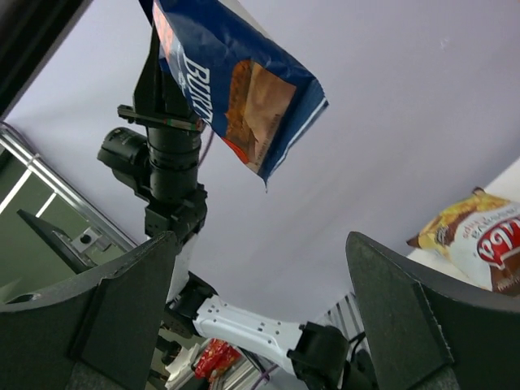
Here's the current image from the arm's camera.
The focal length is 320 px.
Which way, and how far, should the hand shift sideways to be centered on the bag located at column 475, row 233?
Right by 30.8 centimetres
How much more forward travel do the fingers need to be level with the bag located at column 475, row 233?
Approx. 17.1 centimetres
